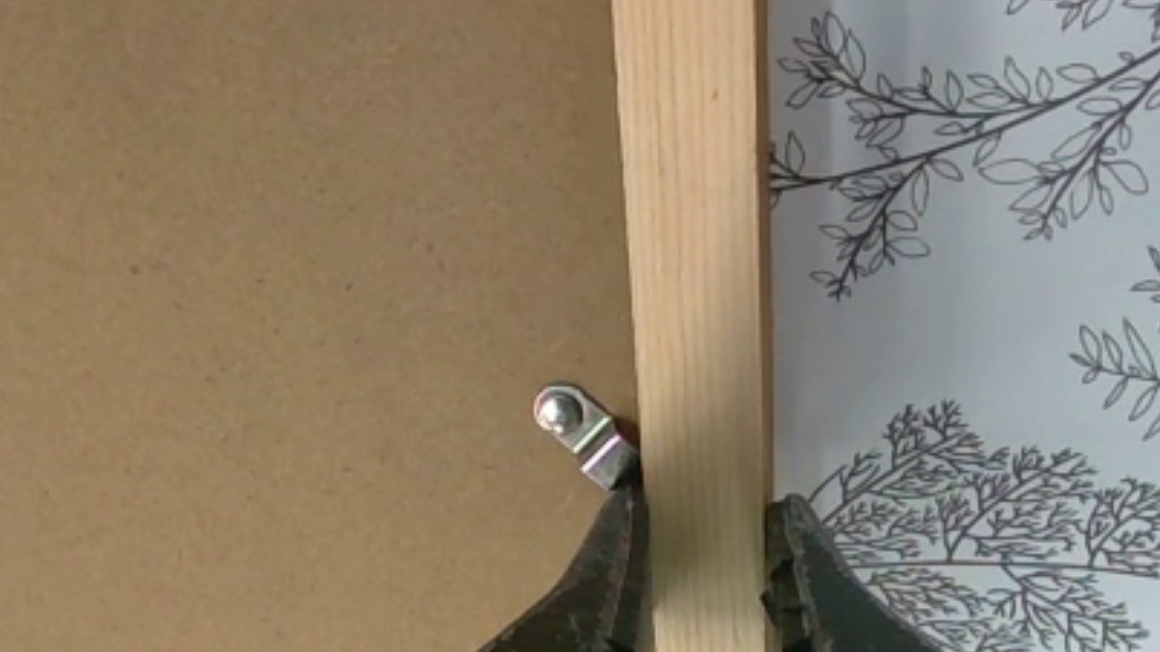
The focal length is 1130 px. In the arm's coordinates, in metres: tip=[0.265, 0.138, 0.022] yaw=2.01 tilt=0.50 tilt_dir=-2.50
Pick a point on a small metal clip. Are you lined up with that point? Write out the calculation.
Small metal clip: at (569, 413)
Spot straight below the gripper: (711, 524)
Error right in the picture ≈ -0.020 m
Error up in the picture ≈ 0.012 m
Picture right, in the arm's axes = (cos(yaw), sin(yaw)) = (cos(2.01), sin(2.01)) = (-0.425, 0.905)
Picture up, in the arm's axes = (-sin(yaw), cos(yaw)) = (-0.905, -0.425)
Move = error right × picture right + error up × picture up = -0.020 × (-0.425, 0.905) + 0.012 × (-0.905, -0.425) = (-0.002, -0.023) m
Goal = tip + move = (0.265, 0.138) + (-0.002, -0.023) = (0.263, 0.115) m
Distance to move = √((-0.002)² + (-0.023)²) = 0.023 m
Lined up (within 0.02 m)? 0.023 ≥ 0.02, so no
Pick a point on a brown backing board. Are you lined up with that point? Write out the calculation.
Brown backing board: at (217, 206)
Spot straight below the gripper: (711, 524)
Error right in the picture ≈ -0.063 m
Error up in the picture ≈ 0.040 m
Picture right, in the arm's axes = (cos(yaw), sin(yaw)) = (cos(2.01), sin(2.01)) = (-0.425, 0.905)
Picture up, in the arm's axes = (-sin(yaw), cos(yaw)) = (-0.905, -0.425)
Move = error right × picture right + error up × picture up = -0.063 × (-0.425, 0.905) + 0.040 × (-0.905, -0.425) = (-0.009, -0.074) m
Goal = tip + move = (0.265, 0.138) + (-0.009, -0.074) = (0.256, 0.064) m
Distance to move = √((-0.009)² + (-0.074)²) = 0.075 m
Lined up (within 0.02 m)? 0.075 ≥ 0.02, so no
